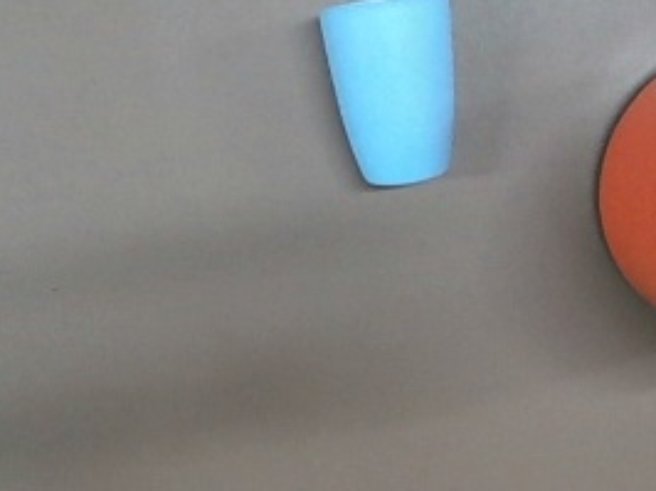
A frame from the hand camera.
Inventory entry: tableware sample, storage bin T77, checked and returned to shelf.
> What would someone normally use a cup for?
Drinking
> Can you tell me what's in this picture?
A light-blue cup lies on a plain grey surface, with part of a rounded orange-red object at the right edge.
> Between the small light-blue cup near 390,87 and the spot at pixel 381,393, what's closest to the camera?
the small light-blue cup near 390,87
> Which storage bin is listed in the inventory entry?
Bin T77
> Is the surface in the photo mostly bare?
Yes, mostly bare
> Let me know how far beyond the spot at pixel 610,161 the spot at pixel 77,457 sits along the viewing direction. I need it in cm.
9.1 cm
